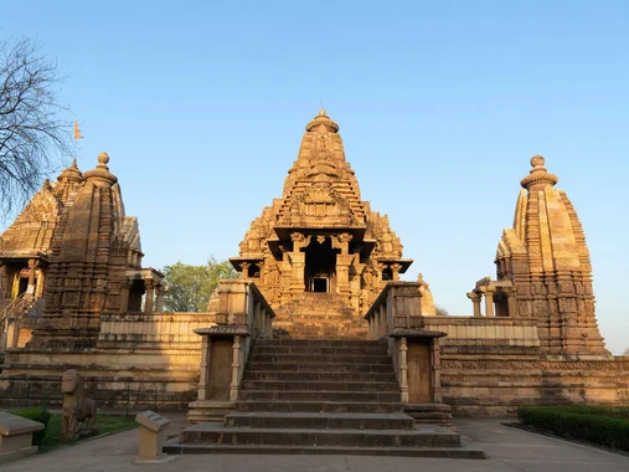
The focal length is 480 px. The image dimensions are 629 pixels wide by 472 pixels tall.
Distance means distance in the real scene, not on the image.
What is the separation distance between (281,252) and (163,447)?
56.9ft

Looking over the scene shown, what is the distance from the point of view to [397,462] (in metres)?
6.92

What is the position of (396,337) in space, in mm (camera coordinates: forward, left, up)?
(10519, -1782, -2199)

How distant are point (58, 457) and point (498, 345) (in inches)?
514

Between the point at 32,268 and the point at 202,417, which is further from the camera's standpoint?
the point at 32,268

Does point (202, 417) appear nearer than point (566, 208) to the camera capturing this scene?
Yes

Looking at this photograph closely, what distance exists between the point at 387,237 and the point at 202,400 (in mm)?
20175

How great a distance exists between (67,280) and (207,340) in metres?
12.7

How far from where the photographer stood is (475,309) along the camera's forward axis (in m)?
21.2

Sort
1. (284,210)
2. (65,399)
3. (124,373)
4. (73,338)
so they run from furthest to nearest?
(284,210) > (73,338) > (124,373) > (65,399)

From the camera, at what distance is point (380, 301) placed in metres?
13.2

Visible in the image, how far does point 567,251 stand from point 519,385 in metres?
8.01

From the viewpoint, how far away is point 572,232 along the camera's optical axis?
20793mm

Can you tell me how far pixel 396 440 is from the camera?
7.82 meters

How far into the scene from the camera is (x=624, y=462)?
717 cm

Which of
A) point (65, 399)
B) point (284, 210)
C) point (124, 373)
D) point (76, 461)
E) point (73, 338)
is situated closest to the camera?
point (76, 461)

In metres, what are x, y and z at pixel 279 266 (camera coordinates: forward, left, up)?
(24.95, 1.80, -1.57)

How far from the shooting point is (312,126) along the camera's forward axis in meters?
36.7

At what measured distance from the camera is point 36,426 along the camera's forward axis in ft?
24.7

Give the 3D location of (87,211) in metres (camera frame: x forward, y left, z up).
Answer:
(21.00, 9.90, 1.06)

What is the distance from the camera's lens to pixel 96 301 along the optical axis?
65.8 feet

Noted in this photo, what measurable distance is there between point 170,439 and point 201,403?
143 centimetres

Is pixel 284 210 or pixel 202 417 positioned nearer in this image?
pixel 202 417
